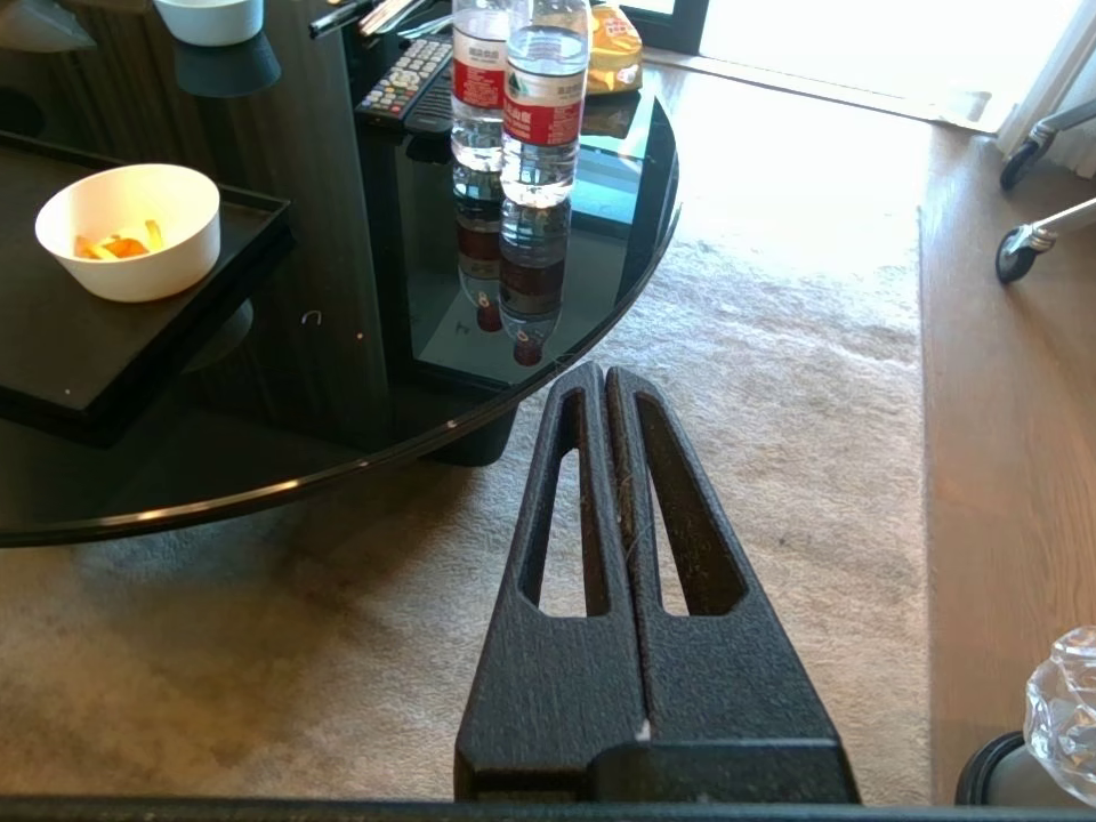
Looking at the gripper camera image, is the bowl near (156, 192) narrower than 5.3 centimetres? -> nope
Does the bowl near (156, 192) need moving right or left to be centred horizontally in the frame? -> right
